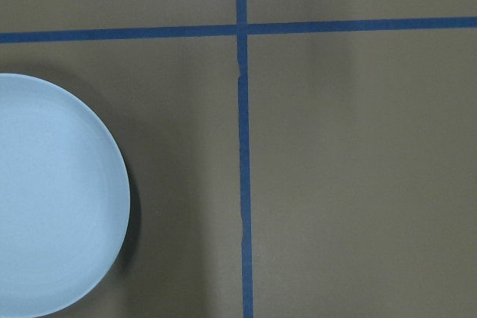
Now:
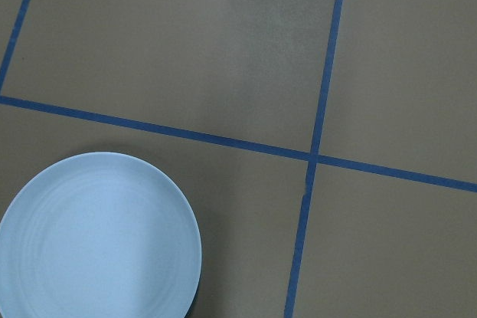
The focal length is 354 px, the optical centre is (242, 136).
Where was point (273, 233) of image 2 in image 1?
[212, 130]
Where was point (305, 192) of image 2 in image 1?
[239, 74]
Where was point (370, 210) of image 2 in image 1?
[322, 78]
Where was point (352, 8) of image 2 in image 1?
out of view
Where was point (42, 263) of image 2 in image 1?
out of view
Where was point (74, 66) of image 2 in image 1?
out of view
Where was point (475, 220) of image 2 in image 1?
[450, 63]
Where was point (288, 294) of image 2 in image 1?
[242, 194]
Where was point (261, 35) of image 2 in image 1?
out of view
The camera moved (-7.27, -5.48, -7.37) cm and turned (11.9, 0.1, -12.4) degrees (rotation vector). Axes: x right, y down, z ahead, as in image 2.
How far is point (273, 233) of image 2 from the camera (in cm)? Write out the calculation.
Same point in image 1: (212, 130)
Lens distortion: small
Corrected for the turn = (212, 130) rotated by (-11.9, -0.1, 12.4) degrees = (205, 197)
Disparity in x = 205 − 273 = -68 px
Pixels from centre = 205 − 242 = -37 px
Depth = (focal length × move right − pixels from centre × move ahead) / disparity = (354 × (-7.27) − (-37) × (-7.37)) / (-68) = (-2573.58 − 272.69) / (-68) = -2846.27 / (-68) = 41.9 cm
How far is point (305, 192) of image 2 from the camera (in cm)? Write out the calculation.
Same point in image 1: (239, 74)
Lens distortion: small
Corrected for the turn = (239, 74) rotated by (-11.9, -0.1, 12.4) degrees = (244, 148)
Disparity in x = 244 − 305 = -61 px
Pixels from centre = 244 − 242 = 2 px
Depth = (focal length × move right − pixels from centre × move ahead) / disparity = (354 × (-7.27) − 2 × (-7.37)) / (-61) = (-2573.58 − (-14.74)) / (-61) = -2558.84 / (-61) = 41.9 cm
